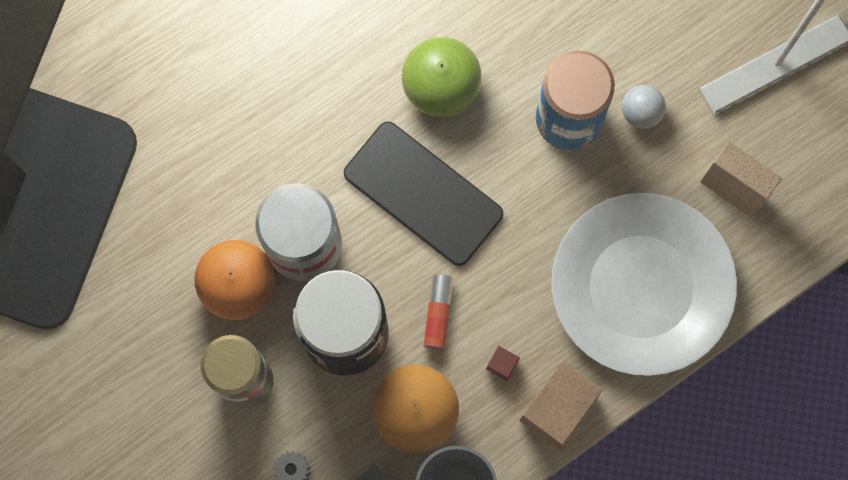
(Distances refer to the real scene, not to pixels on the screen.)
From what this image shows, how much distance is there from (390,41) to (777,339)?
924 millimetres

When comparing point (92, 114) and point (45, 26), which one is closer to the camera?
point (45, 26)

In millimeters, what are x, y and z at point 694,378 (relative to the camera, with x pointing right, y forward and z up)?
(378, 2346, -193)

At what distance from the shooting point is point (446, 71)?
1597 mm

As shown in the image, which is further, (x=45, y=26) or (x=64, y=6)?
(x=64, y=6)

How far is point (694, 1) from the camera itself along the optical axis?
1685mm

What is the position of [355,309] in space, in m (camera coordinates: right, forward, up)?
(-0.061, 1.488, -0.062)

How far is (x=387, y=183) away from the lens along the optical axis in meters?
1.642

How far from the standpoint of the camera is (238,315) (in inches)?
62.16

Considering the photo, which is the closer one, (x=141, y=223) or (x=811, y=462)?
(x=141, y=223)

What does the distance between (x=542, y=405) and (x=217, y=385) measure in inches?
11.82

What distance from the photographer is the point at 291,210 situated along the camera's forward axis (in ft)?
5.030

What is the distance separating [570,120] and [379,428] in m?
0.334

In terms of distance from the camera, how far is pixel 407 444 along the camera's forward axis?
1.544 meters

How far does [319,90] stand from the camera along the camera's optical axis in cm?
166.9

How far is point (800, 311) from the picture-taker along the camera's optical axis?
2.364 metres

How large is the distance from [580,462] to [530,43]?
828 millimetres
